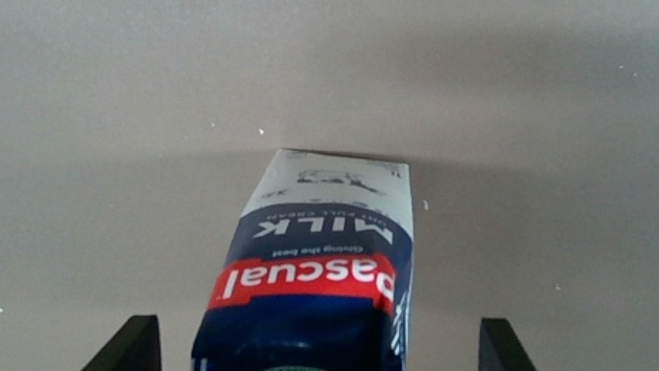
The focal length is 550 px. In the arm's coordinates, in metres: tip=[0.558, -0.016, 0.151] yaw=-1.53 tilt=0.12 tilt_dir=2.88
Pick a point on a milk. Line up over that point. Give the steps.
Milk: pixel (310, 321)
Where the gripper would land: (319, 350)
Offset right in the picture ≈ 0.001 m
Offset up in the picture ≈ 0.023 m
Picture right, in the arm's axes = (cos(yaw), sin(yaw)) = (cos(-1.53), sin(-1.53)) = (0.041, -0.999)
Picture up, in the arm's axes = (-sin(yaw), cos(yaw)) = (0.999, 0.041)
Move = offset right · picture right + offset up · picture up = 0.001 · (0.041, -0.999) + 0.023 · (0.999, 0.041) = (0.023, 0.000) m
Target = tip + move = (0.558, -0.016) + (0.023, 0.000) = (0.581, -0.016) m
Distance to move = √(0.023² + 0.000²) = 0.023 m
Lined up before moving (within 0.02 m)? 0.023 ≥ 0.02, so no
